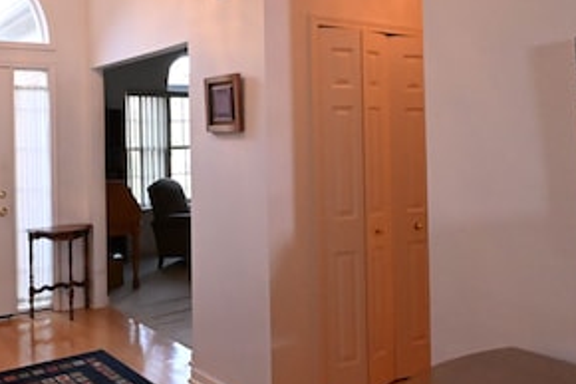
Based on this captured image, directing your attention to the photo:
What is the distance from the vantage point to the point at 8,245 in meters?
4.81

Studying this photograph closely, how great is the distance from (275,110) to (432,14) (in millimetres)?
1038

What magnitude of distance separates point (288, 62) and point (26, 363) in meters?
2.56

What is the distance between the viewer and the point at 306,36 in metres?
3.25

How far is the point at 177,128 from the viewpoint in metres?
7.50

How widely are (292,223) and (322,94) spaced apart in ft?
2.28

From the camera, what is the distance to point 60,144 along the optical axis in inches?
198

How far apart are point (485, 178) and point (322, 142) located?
1.24 metres

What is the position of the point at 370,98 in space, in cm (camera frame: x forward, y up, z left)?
(358, 53, -44)

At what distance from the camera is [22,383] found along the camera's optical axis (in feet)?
11.9

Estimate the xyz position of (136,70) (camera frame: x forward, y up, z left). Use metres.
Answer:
(7.02, 1.41, 1.77)

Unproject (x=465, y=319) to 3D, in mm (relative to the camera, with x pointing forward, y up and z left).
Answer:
(2336, -424, -588)

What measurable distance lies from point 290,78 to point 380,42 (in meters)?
0.70

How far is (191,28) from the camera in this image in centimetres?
355

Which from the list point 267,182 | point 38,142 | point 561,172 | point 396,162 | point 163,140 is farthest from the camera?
point 163,140

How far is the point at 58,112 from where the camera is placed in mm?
4999

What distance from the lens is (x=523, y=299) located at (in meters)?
2.17

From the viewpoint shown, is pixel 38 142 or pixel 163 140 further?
pixel 163 140

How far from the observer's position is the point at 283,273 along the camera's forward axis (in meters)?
3.24

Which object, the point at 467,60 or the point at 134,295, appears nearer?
the point at 467,60

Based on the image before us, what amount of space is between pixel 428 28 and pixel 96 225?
370 cm

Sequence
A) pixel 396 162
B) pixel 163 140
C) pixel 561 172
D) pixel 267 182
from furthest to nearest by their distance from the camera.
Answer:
pixel 163 140
pixel 396 162
pixel 267 182
pixel 561 172

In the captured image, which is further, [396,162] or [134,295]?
[134,295]
